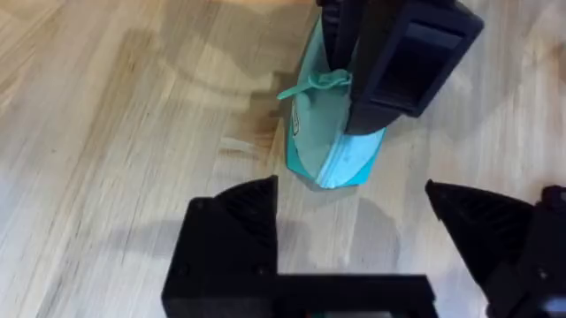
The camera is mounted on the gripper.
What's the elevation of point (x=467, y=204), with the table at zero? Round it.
16 centimeters
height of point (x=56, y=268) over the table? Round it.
0 centimeters
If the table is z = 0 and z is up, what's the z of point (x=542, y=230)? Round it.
19 centimeters
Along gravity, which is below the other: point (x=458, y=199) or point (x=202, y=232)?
Point (x=458, y=199)
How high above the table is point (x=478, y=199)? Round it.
16 centimeters
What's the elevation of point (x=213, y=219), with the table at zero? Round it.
18 centimeters
